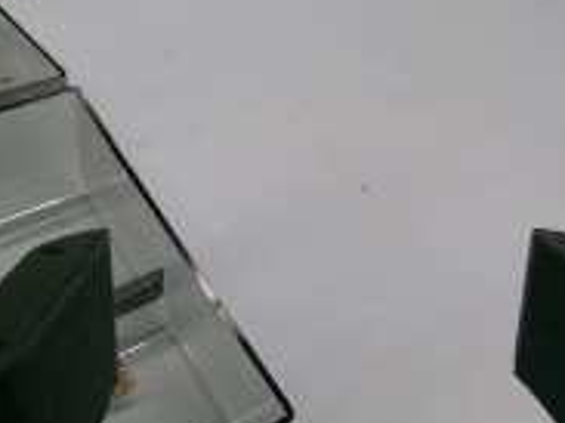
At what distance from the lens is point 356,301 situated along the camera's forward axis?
236mm

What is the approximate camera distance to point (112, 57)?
0.918ft

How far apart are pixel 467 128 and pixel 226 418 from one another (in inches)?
6.73

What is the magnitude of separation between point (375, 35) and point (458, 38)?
4.3 centimetres

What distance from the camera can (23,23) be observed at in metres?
0.282

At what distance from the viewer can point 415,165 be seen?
0.280 m

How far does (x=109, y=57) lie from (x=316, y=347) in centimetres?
14.7

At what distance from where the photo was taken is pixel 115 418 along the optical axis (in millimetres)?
195

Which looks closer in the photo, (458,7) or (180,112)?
(180,112)

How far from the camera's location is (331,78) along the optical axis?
0.982 feet

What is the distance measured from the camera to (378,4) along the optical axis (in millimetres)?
337

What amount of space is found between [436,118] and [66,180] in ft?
0.520

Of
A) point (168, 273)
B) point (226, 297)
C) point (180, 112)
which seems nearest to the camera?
point (168, 273)

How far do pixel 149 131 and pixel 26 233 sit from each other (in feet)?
0.208

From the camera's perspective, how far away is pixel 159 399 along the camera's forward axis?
20.1 centimetres

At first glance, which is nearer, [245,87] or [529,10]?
[245,87]

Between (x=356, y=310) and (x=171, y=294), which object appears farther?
(x=356, y=310)

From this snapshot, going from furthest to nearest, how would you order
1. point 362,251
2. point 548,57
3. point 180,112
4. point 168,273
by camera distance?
point 548,57 → point 180,112 → point 362,251 → point 168,273

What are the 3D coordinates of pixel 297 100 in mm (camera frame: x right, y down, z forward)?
(6, -46, 287)

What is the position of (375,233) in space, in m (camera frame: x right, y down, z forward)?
(0.035, 0.009, 0.255)

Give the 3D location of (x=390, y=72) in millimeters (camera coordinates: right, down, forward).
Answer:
(49, -62, 310)

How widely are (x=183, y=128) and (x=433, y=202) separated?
0.339 feet

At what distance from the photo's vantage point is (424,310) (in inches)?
9.44
